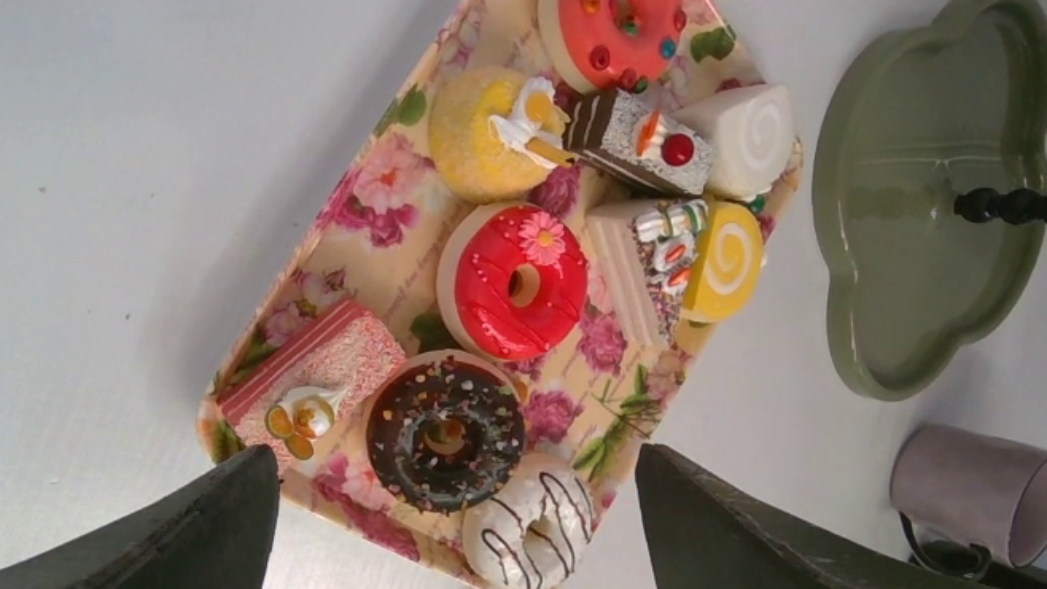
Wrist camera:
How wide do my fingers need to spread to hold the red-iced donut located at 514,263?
about 0.064 m
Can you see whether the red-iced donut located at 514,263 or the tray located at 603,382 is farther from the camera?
the tray
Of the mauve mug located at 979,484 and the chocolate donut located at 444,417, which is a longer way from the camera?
the mauve mug
